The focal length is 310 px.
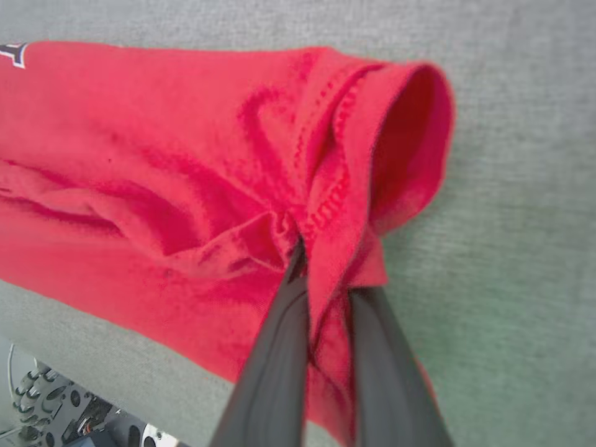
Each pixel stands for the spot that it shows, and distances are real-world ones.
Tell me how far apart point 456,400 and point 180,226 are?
0.125m

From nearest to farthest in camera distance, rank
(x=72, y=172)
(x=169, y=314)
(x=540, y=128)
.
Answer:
(x=540, y=128) < (x=169, y=314) < (x=72, y=172)

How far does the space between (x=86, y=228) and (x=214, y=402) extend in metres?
0.105

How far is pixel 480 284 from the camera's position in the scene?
0.293ft

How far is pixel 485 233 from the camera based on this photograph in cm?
8.8

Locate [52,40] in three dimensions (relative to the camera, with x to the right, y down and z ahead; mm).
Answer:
(-135, -101, 170)

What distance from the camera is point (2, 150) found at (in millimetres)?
187

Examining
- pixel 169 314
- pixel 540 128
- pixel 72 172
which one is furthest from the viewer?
pixel 72 172

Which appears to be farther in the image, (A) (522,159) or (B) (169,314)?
(B) (169,314)

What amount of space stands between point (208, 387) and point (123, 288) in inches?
2.42

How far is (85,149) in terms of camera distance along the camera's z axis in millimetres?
157

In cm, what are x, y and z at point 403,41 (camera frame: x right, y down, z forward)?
(3.5, -6.0, 9.6)

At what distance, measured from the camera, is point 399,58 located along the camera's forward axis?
9.6cm

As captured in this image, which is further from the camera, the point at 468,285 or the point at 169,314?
the point at 169,314

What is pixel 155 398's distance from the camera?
0.157 meters

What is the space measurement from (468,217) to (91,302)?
17.7 centimetres

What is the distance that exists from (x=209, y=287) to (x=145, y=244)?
3.3 cm

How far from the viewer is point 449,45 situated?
0.090 meters

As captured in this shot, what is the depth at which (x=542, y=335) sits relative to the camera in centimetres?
8.3

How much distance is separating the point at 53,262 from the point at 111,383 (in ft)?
0.239

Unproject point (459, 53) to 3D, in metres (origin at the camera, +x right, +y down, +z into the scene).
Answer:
(0.051, -0.054, 0.089)

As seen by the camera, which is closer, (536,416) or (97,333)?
(536,416)

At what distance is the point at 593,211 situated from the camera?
76 millimetres
